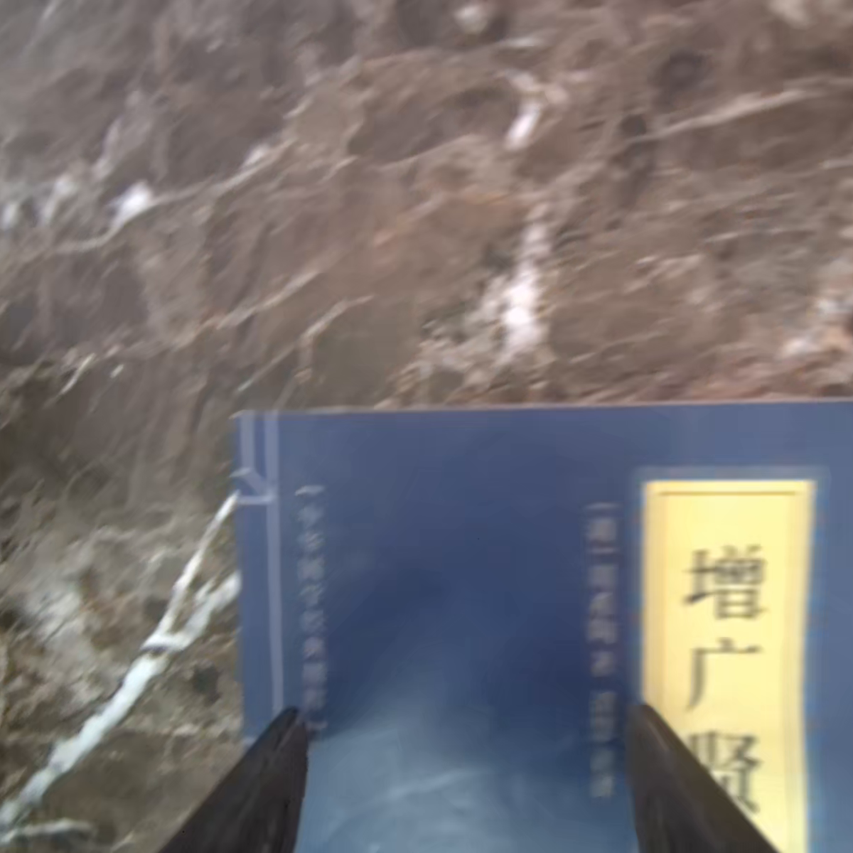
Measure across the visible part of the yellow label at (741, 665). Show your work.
True size ≈ 3.3 cm
Endpoints: (643, 664), (803, 666)
Size in the image = √((803 - 643)² + (666 - 664)²) = 160 px
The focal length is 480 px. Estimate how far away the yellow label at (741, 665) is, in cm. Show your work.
Distance = focal length × true size / size in the image = 480 × 3.3 / 160 = 9.9 cm
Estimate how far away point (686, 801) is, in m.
0.066
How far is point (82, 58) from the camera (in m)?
0.116
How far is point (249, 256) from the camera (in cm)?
11.4
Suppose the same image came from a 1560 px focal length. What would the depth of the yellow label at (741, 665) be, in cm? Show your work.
Distance = focal length × true size / size in the image = 1560 × 3.3 / 160 = 32.2 cm
